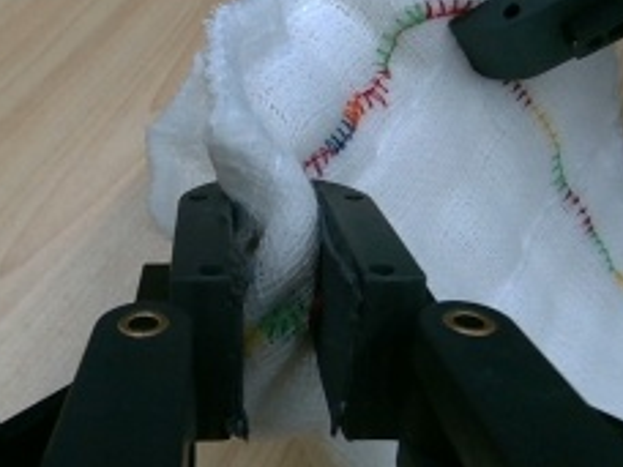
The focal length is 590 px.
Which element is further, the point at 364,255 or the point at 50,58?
the point at 50,58

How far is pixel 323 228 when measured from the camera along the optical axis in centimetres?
9.3

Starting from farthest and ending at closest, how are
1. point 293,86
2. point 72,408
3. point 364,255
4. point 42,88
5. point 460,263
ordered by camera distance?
1. point 42,88
2. point 460,263
3. point 293,86
4. point 364,255
5. point 72,408

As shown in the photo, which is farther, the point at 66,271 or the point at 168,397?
the point at 66,271

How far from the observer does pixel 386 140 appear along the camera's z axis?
11.6cm

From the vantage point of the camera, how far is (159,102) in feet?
0.66

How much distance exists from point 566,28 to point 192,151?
72mm

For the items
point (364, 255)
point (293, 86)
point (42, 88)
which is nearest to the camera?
point (364, 255)

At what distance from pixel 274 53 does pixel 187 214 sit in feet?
0.10

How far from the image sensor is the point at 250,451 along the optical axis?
148 mm

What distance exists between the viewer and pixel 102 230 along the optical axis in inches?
6.83

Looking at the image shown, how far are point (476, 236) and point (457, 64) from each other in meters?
0.04

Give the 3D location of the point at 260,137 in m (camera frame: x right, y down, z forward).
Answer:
(-0.008, -0.014, 0.087)

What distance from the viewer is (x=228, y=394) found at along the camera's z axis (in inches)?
3.11

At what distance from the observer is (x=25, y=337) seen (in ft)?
0.50

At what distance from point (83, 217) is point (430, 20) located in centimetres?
11.5

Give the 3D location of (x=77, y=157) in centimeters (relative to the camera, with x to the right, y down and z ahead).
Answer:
(-7.7, -2.5, 18.6)

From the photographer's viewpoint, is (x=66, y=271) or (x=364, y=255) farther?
(x=66, y=271)

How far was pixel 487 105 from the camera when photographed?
0.13 meters

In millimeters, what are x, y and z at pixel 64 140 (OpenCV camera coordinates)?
(-83, -31, 189)

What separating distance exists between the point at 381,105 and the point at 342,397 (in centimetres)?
5.8

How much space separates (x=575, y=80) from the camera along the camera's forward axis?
0.15 meters

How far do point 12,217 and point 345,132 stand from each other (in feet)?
0.38
